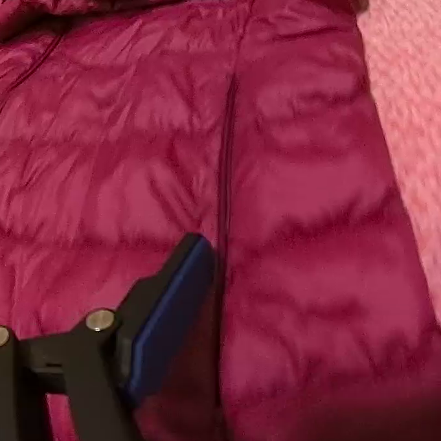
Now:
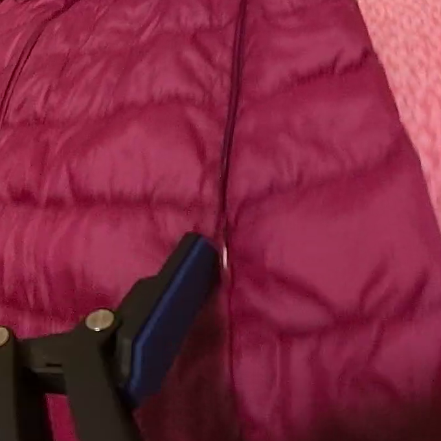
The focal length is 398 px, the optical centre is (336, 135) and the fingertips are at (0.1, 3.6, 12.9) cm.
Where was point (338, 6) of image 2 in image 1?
[350, 114]
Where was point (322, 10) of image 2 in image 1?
[329, 121]
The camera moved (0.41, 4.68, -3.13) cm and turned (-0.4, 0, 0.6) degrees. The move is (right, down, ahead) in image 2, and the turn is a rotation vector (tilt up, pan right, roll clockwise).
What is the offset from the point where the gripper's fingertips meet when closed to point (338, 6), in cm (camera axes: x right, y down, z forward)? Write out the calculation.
In image 1: (350, 114)
Lens distortion: small
Corrected for the turn = (350, 114) rotated by (0.4, 0, -0.6) degrees = (350, 111)
Shift in y = 111 - 6 = 105 px
Pixels from centre = 111 - 135 = -24 px
Depth = (focal length * move down - pixels from centre * move ahead) / shift = (398 * 4.68 - (-24) * (-3.13)) / 105 = (1862.64 - 75.12) / 105 = 1787.52 / 105 = 17.0 cm
Right of the camera ~ 0.1 cm
Down from the camera ~ -5.7 cm
From the fingertips = (right, down, depth) - fingertips = (0.1, -5.7, 17.0) - (0.1, 3.6, 12.9) = (0.0, -9.3, 4.1) cm
Between the fingers? no
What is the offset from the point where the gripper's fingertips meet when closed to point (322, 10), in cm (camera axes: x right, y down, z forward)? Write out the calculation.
In image 1: (329, 121)
Lens distortion: small
Corrected for the turn = (329, 121) rotated by (0.4, 0, -0.6) degrees = (329, 118)
Shift in y = 118 - 10 = 108 px
Pixels from centre = 118 - 135 = -17 px
Depth = (focal length * move down - pixels from centre * move ahead) / shift = (398 * 4.68 - (-17) * (-3.13)) / 108 = (1862.64 - 53.21) / 108 = 1809.43 / 108 = 16.8 cm
Right of the camera = (x - centre x) * depth / focal length = (322 - 336) * 16.8 / 398 = -0.6 cm
Down from the camera = (y - centre y) * depth / focal length = (10 - 135) * 16.8 / 398 = -5.3 cm
From the fingertips = (right, down, depth) - fingertips = (-0.6, -5.3, 16.8) - (0.1, 3.6, 12.9) = (-0.7, -8.9, 3.9) cm
Between the fingers? no
